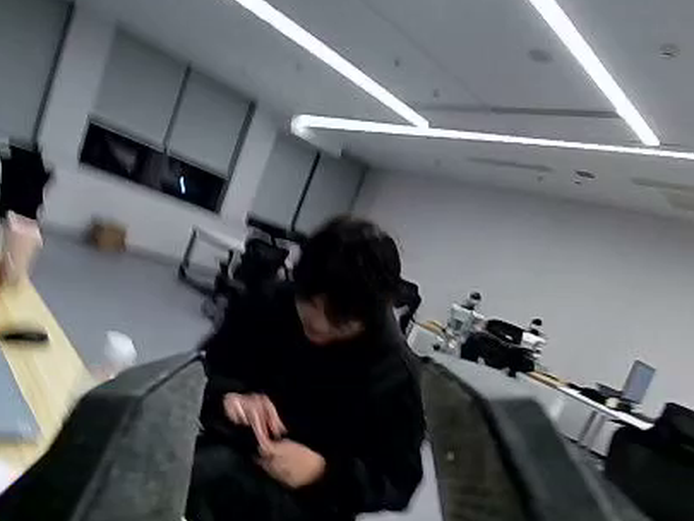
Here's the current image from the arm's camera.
**Does point column 53, row 460 appear closer to the camera than point column 43, row 422 in this picture? Format: JSON**
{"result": true}

**Point column 304, row 345 and point column 175, row 388: which of them is farther from the lens? Format: JSON**
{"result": "point column 304, row 345"}

**What's the straight distance from point column 175, row 388 over to point column 53, row 460, in cm? Format: JSON**
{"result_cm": 2.3}

**Point column 302, row 485 or point column 64, row 443: which one is farther away from the camera? Format: JSON**
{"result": "point column 302, row 485"}

**How far into the scene is point column 490, row 393, counting from the camera, in cm? Format: JSON**
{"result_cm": 7.4}

